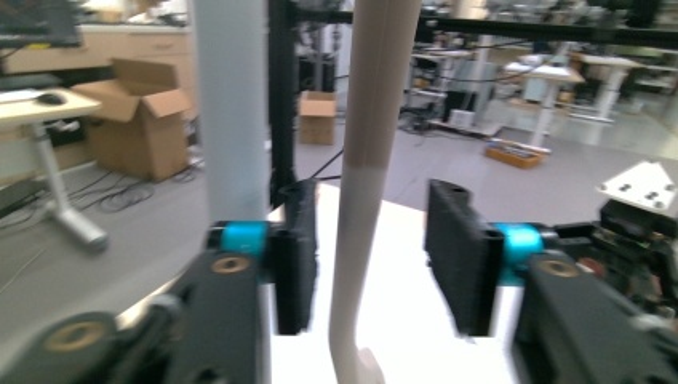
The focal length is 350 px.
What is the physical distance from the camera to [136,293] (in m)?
1.299

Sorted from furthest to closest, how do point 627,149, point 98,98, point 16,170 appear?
point 627,149, point 98,98, point 16,170

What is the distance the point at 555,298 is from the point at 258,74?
8.6 centimetres

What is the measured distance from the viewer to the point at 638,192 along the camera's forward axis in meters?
0.311

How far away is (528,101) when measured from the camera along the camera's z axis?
4138 millimetres

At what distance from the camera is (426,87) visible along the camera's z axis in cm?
429.5

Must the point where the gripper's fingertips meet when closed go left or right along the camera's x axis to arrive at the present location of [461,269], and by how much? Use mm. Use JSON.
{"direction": "right", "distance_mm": 21}

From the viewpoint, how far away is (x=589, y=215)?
85.21 inches

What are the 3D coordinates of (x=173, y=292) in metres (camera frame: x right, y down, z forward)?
(-0.030, 0.018, 0.062)

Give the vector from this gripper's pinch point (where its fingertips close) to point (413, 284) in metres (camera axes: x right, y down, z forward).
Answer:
(0.098, 0.126, 0.389)

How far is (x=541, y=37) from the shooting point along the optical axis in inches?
37.37

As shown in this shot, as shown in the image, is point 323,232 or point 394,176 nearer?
point 323,232

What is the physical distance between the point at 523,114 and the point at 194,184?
3725mm

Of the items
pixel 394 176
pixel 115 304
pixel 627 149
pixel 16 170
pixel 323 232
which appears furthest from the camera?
pixel 627 149

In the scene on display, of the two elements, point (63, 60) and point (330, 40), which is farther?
point (330, 40)

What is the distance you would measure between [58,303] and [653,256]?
1.628m

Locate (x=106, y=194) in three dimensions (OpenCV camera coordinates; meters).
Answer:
(-1.310, 0.014, 1.939)

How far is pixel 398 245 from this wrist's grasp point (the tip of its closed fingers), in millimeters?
490

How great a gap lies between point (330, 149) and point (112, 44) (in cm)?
164.3

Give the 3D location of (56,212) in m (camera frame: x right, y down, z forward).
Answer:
(-1.333, 0.094, 1.624)

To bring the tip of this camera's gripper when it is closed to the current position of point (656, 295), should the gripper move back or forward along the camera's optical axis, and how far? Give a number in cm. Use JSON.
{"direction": "forward", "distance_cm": 18.6}

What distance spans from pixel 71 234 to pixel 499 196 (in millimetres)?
2421

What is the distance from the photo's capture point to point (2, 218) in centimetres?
166.8

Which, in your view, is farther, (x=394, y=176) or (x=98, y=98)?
(x=394, y=176)

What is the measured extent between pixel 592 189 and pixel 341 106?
8.284 ft

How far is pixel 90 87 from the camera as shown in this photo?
6.498 ft

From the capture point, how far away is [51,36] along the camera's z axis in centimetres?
140.8
